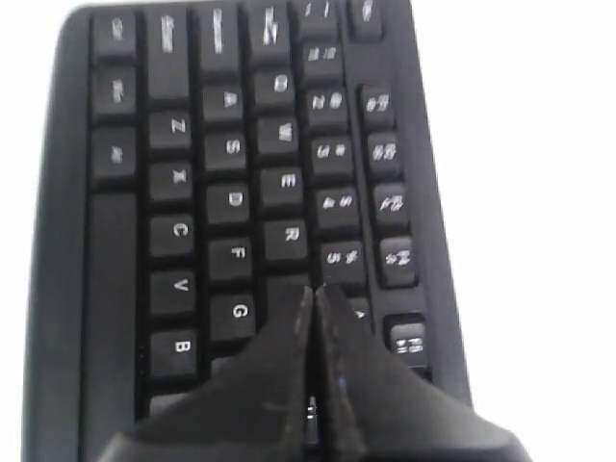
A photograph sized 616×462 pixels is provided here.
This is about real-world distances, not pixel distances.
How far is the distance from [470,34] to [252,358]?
174mm

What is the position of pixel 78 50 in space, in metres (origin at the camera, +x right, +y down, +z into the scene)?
(-0.086, -0.061, 0.180)

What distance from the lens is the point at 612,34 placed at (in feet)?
0.661

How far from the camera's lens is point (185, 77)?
17.4 cm

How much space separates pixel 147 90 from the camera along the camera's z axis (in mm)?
173

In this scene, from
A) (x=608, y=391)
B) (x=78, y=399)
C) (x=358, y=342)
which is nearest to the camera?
(x=358, y=342)

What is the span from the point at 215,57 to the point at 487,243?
4.88 inches

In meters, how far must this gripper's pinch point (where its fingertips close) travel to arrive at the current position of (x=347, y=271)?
0.045

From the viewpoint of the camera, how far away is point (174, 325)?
156 millimetres

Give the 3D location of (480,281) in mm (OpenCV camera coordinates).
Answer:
(65, 26, 179)

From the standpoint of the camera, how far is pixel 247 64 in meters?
0.178

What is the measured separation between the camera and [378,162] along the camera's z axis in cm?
16.9

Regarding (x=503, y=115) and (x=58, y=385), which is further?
(x=503, y=115)

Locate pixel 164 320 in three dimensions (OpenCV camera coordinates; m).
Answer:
(-0.047, 0.036, 0.156)

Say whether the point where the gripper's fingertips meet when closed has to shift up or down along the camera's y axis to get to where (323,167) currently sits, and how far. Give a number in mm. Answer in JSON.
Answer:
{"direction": "up", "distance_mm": 49}

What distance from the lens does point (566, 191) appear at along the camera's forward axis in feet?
0.612

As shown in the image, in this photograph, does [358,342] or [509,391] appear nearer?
[358,342]

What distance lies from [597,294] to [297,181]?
120 millimetres

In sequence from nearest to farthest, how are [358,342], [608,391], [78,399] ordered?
[358,342] < [78,399] < [608,391]

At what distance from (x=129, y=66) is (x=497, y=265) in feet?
0.510

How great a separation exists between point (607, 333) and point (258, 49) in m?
0.166

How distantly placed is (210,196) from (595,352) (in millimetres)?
150

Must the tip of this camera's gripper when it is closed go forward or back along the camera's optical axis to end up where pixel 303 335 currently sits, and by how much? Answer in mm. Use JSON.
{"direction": "back", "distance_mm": 31}

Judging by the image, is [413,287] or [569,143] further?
[569,143]

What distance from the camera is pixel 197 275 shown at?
16.0 cm

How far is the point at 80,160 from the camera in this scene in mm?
170

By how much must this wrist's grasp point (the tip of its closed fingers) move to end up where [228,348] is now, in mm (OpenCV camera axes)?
(-27, 11, 35)
